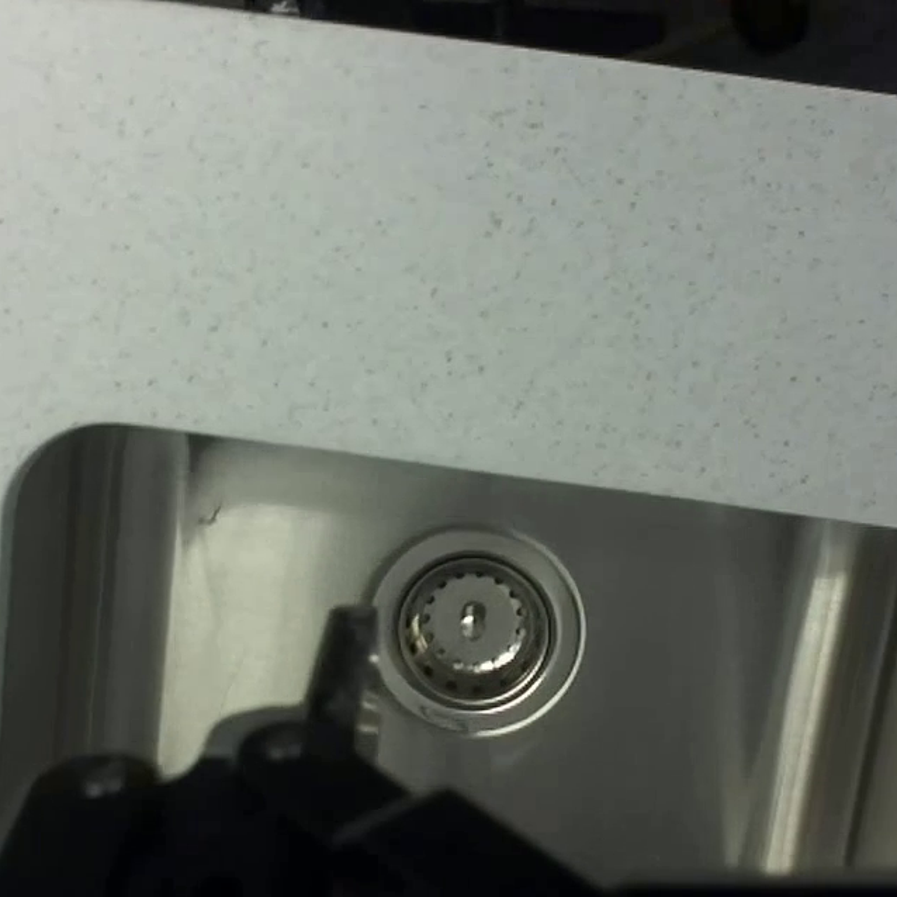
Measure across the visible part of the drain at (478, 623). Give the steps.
True span ≈ 11.2 cm
Edges: (468, 531), (490, 732)
Span in the image = √((490 - 468)² + (732 - 531)²) = 202 px
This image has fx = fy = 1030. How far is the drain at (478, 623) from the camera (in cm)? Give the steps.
Depth = focal length · true span / span in the image = 1030 · 11.2 / 202 = 57.1 cm
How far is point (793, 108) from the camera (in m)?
0.363
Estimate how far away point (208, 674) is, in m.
0.566
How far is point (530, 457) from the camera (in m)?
0.384
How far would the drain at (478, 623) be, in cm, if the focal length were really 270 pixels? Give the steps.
Depth = focal length · true span / span in the image = 270 · 11.2 / 202 = 15.0 cm
